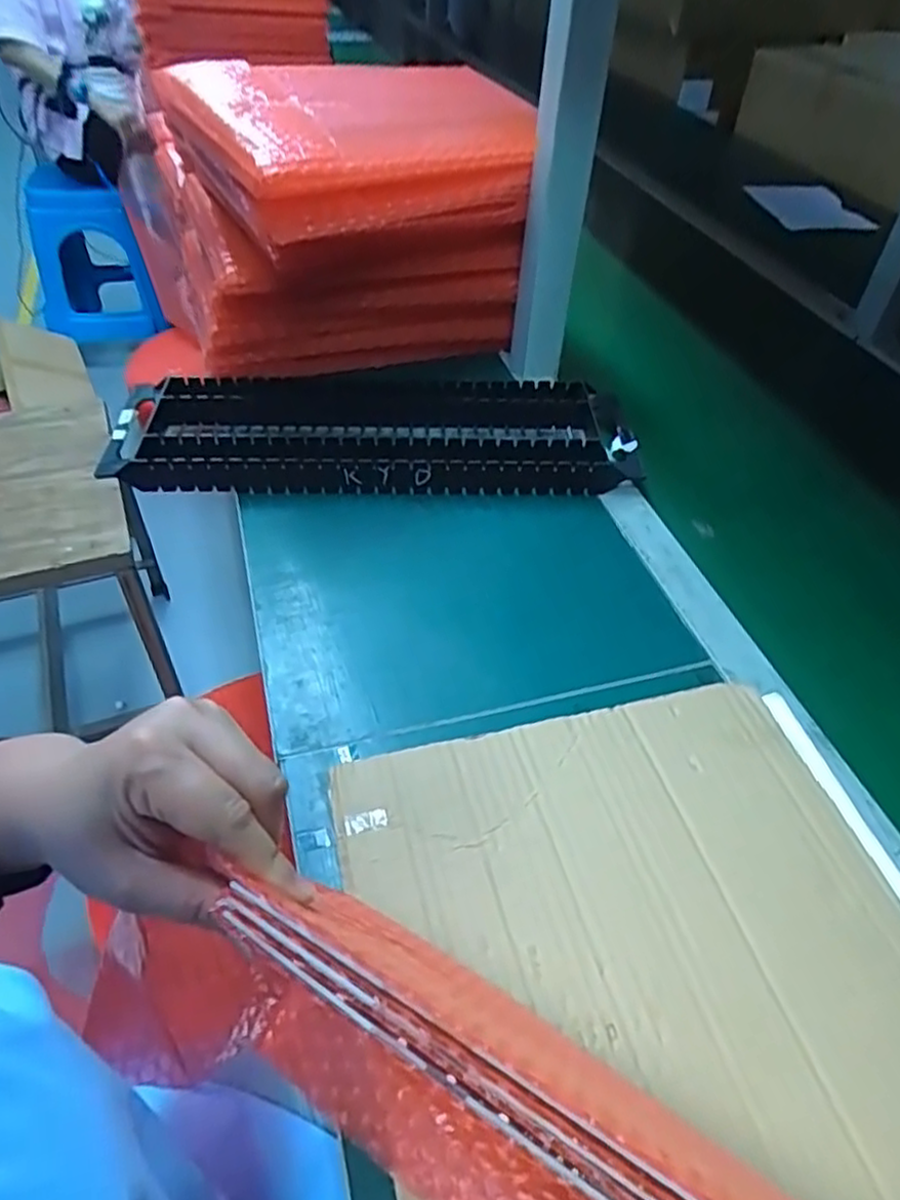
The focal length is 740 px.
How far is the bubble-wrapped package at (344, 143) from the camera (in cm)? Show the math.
Endpoints: (176, 139), (536, 139)
True size ≈ 33.6 cm
Apparent size = 536 - 176 = 360 px
Distance from the camera = focal length · true size / apparent size = 740 · 33.6 / 360 = 69.1 cm
